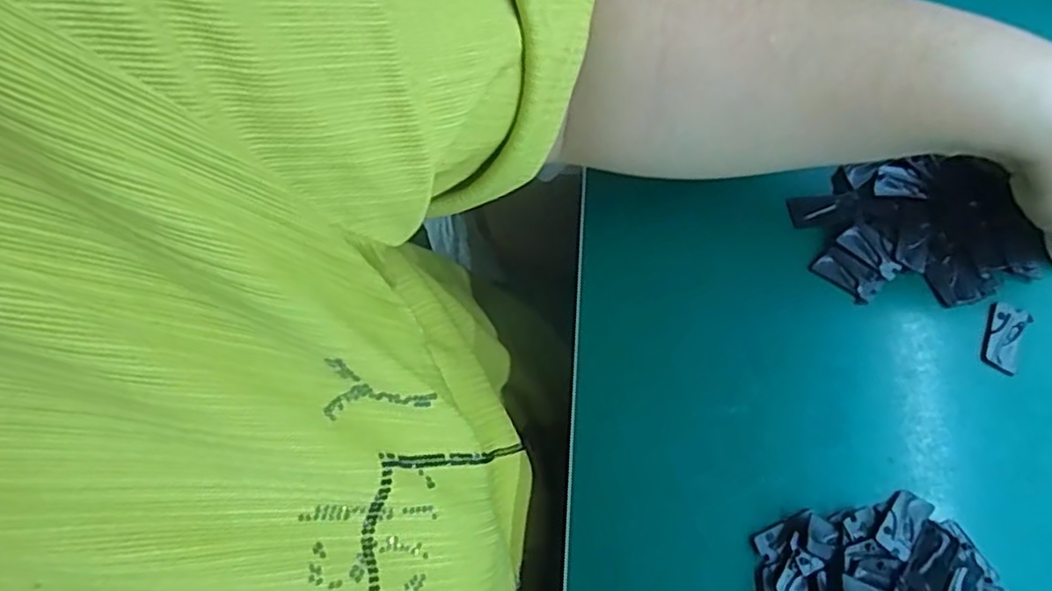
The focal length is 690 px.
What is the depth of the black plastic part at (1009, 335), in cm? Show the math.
Edge pixels: (1016, 307), (994, 371)
Physical size ≈ 3.3 cm
Size in the image = √((1016 − 994)² + (371 − 307)²) = 68 px
Distance = focal length × physical size ÷ size in the image = 690 × 3.3 ÷ 68 = 33.5 cm
